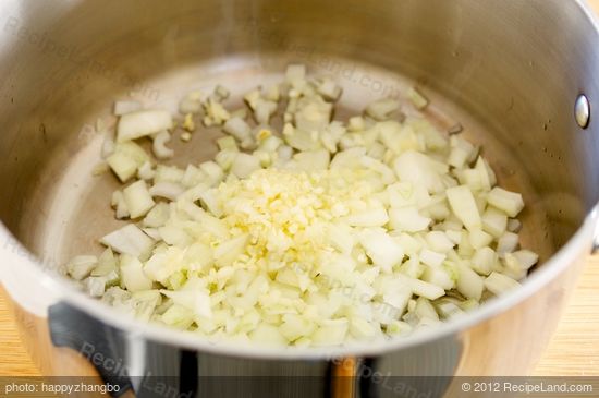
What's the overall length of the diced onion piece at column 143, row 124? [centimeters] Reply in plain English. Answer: I'd guess 2.1cm.
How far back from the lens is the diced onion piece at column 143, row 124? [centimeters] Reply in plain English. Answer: It's roughly 44.3cm from the lens.
